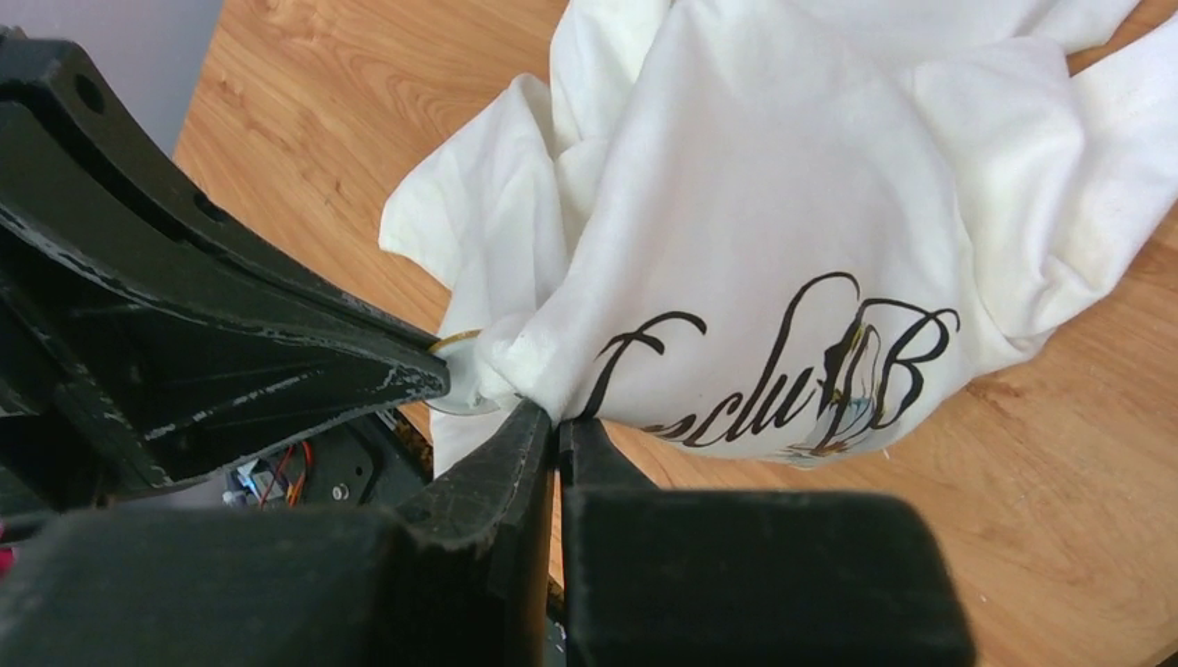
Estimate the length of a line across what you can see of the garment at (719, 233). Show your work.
Actual size ≈ 34.6 cm
Endpoints: (381, 233), (1149, 233)
Apparent size = 1149 - 381 = 768 px
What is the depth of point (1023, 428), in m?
0.22
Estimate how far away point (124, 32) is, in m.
0.49
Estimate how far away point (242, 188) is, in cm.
47.2
